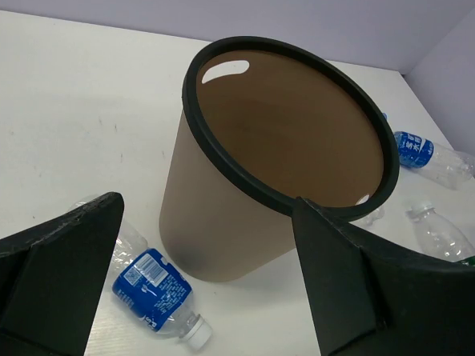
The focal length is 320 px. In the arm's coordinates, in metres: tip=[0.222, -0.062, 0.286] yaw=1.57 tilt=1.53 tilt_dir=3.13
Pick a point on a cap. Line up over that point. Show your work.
Cap: pixel (199, 334)
Spot straight below the gripper: (144, 309)
Gap right in the image ≈ 0.070 m
Gap up in the image ≈ -0.014 m
Image right, in the arm's axes = (cos(yaw), sin(yaw)) = (cos(1.57), sin(1.57)) = (0.001, 1.000)
Image up, in the arm's axes = (-sin(yaw), cos(yaw)) = (-1.000, 0.001)
Move = gap right × image right + gap up × image up = 0.070 × (0.001, 1.000) + (-0.014) × (-1.000, 0.001) = (0.014, 0.070) m
New position = tip + move = (0.222, -0.062) + (0.014, 0.070) = (0.236, 0.008) m
Distance to move = √(0.014² + 0.070²) = 0.071 m
Lined up before the move (within 0.02 m)? 0.071 ≥ 0.02, so no
